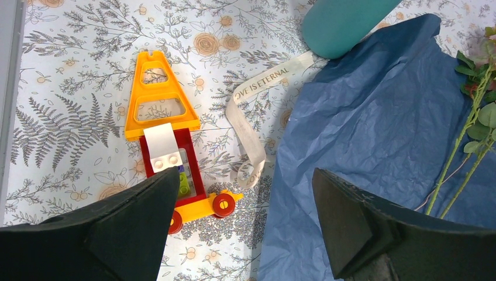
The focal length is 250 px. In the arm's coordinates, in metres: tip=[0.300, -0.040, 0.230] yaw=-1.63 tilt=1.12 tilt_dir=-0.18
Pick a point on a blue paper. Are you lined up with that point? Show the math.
Blue paper: pixel (381, 109)
Spot straight below the gripper: (210, 190)
Error right in the picture: about 0.276 m
Error up in the picture: about 0.136 m
Picture right, in the arm's axes = (cos(yaw), sin(yaw)) = (cos(-1.63), sin(-1.63)) = (-0.059, -0.998)
Picture up, in the arm's axes = (-sin(yaw), cos(yaw)) = (0.998, -0.059)
Move = error right * picture right + error up * picture up = 0.276 * (-0.059, -0.998) + 0.136 * (0.998, -0.059) = (0.119, -0.283) m
New position = tip + move = (0.300, -0.040) + (0.119, -0.283) = (0.419, -0.323) m
Distance to move = sqrt(0.119^2 + (-0.283)^2) = 0.307 m
Lined up (within 0.02 m)? 0.307 >= 0.02, so no
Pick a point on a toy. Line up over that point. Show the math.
Toy: pixel (162, 134)
Spot straight below the gripper: (210, 190)
Error right in the picture: about -0.064 m
Error up in the picture: about 0.059 m
Picture right, in the arm's axes = (cos(yaw), sin(yaw)) = (cos(-1.63), sin(-1.63)) = (-0.059, -0.998)
Picture up, in the arm's axes = (-sin(yaw), cos(yaw)) = (0.998, -0.059)
Move = error right * picture right + error up * picture up = -0.064 * (-0.059, -0.998) + 0.059 * (0.998, -0.059) = (0.063, 0.060) m
New position = tip + move = (0.300, -0.040) + (0.063, 0.060) = (0.363, 0.020) m
Distance to move = sqrt(0.063^2 + 0.060^2) = 0.087 m
Lined up already (within 0.02 m)? 0.087 >= 0.02, so no
